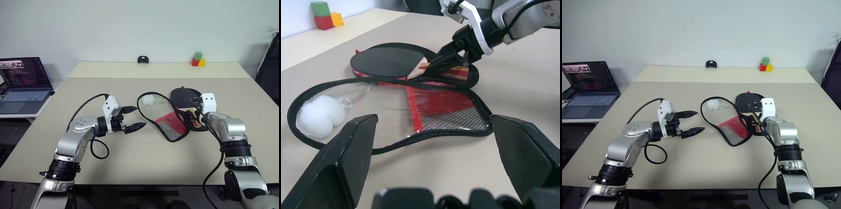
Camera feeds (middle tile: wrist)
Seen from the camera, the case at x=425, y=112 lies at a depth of 251 mm.
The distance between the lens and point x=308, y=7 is 581 mm.
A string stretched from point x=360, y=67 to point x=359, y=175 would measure 312 mm.
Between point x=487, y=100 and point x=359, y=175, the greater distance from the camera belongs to point x=487, y=100.
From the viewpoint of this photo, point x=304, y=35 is 562 mm away.
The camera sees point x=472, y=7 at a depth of 256 mm.
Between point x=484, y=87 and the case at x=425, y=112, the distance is 136 mm.
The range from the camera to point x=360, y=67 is 349 mm.
